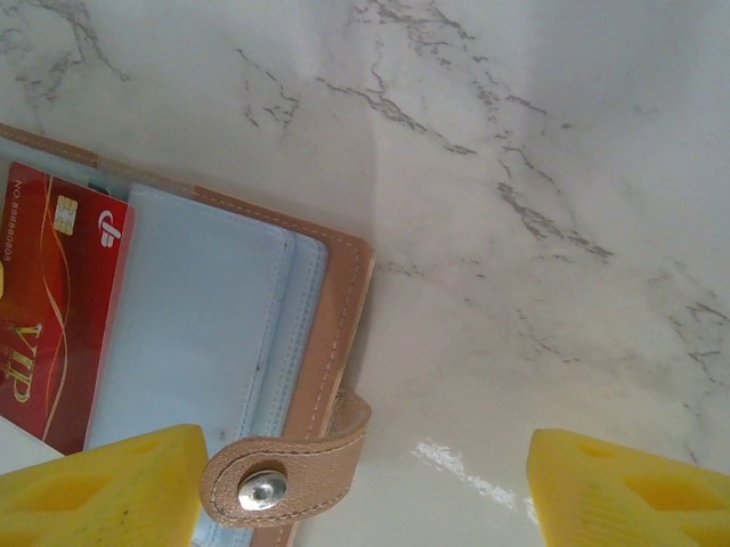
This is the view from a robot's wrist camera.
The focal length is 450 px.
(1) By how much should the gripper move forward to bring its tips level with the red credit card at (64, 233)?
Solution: Roughly 0.059 metres ahead of the tips.
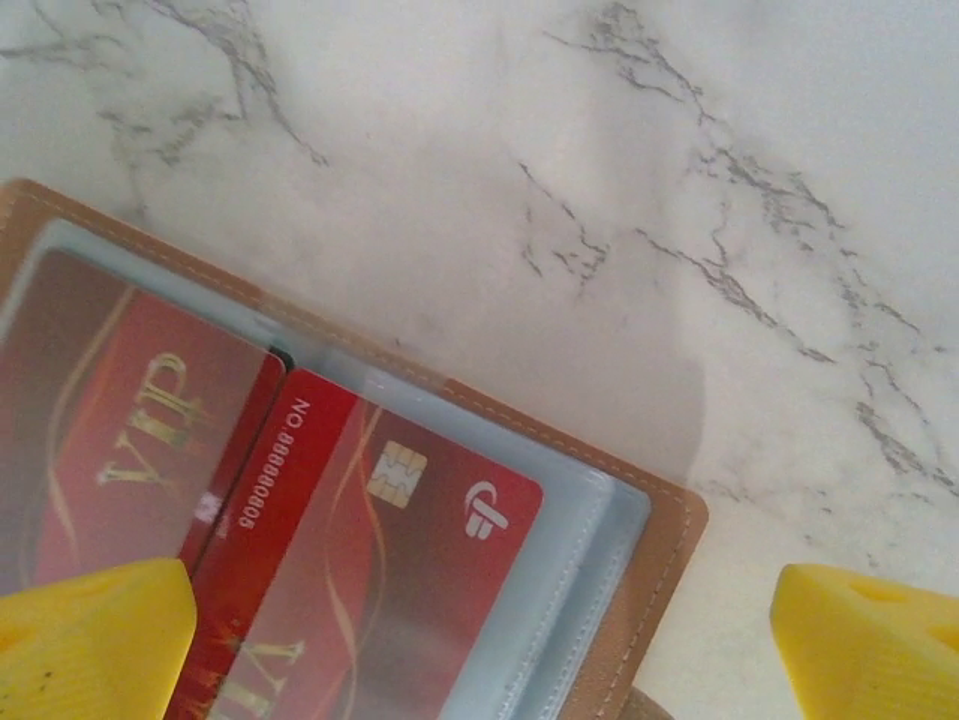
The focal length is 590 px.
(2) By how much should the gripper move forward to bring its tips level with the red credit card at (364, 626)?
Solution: Roughly 0.010 metres ahead of the tips.
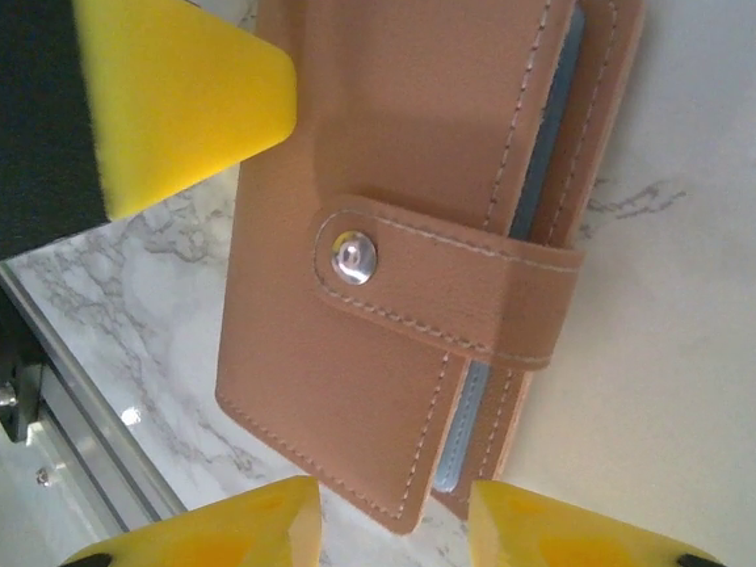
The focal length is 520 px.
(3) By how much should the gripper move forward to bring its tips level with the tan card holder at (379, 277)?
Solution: Roughly 0.016 metres ahead of the tips.
